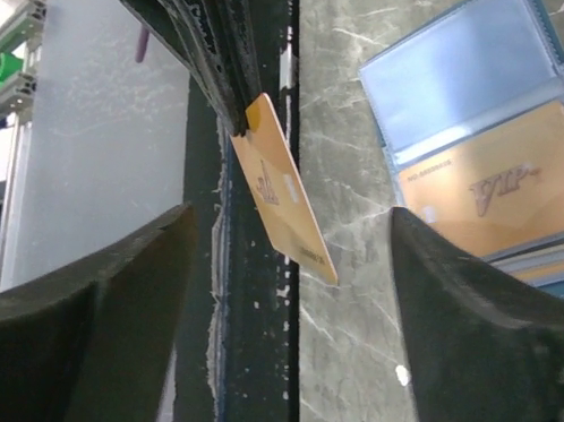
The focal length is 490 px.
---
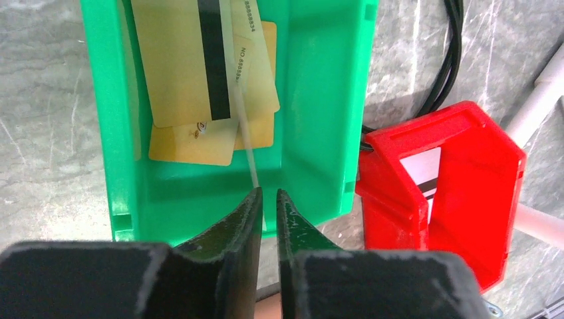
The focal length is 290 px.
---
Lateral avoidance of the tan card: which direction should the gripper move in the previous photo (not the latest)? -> left
